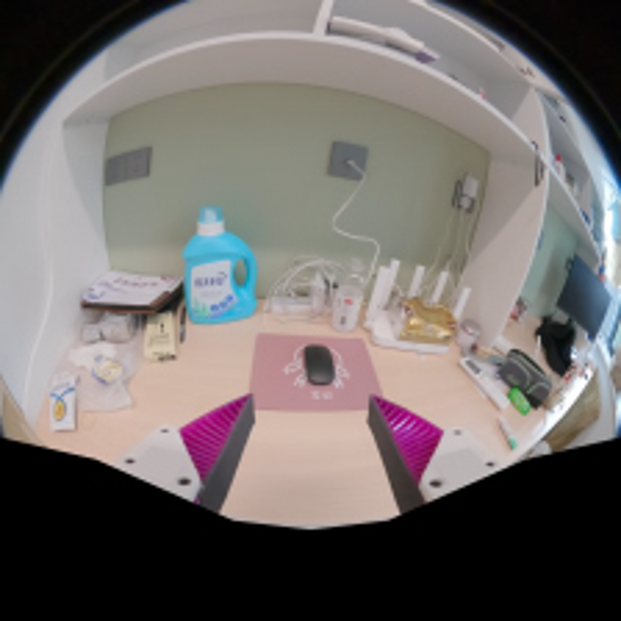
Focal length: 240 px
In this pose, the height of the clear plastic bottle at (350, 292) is 7.1 in.
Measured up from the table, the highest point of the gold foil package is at 4.4 in.
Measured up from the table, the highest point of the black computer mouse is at 0.9 in.
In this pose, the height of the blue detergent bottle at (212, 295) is 10.3 in.
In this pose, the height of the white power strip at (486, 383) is 0.9 in.
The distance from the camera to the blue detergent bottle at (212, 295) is 20.7 in.
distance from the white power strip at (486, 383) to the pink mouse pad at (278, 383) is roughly 19.8 in
